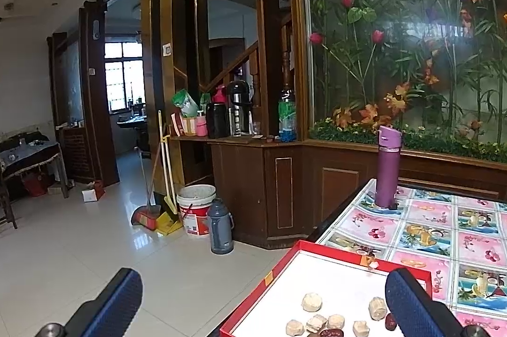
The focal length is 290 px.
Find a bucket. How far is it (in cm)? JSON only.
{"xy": [193, 200], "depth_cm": 199.8}
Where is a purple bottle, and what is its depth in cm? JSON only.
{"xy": [389, 139], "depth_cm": 69.6}
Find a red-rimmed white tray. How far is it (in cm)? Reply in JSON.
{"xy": [342, 276], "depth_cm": 47.8}
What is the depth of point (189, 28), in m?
2.041
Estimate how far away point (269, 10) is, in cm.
160.5
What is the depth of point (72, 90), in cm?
342.5
